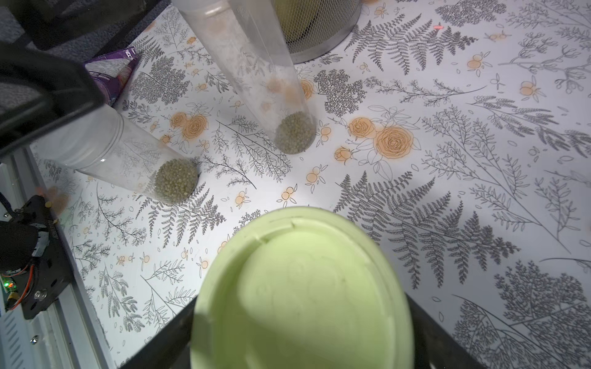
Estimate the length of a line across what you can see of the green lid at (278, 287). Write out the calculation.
True span ≈ 7.0 cm
Edges: (200, 287), (400, 287)
Apparent span = 400 - 200 = 200 px
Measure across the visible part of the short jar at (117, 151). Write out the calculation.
True span ≈ 6.3 cm
Edges: (107, 182), (129, 120)
Apparent span = √((129 - 107)² + (182 - 120)²) = 66 px
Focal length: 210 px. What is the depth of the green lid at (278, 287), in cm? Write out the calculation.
Distance from the camera = focal length · true span / apparent span = 210 · 7.0 / 200 = 7.3 cm
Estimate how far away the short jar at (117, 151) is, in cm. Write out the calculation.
Distance from the camera = focal length · true span / apparent span = 210 · 6.3 / 66 = 20.0 cm
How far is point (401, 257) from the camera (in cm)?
19.4
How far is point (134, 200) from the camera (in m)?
0.306
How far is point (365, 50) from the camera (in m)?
0.291
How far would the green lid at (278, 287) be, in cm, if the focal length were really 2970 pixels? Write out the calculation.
Distance from the camera = focal length · true span / apparent span = 2970 · 7.0 / 200 = 104.0 cm
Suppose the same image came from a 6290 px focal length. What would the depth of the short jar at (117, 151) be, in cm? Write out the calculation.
Distance from the camera = focal length · true span / apparent span = 6290 · 6.3 / 66 = 600.4 cm
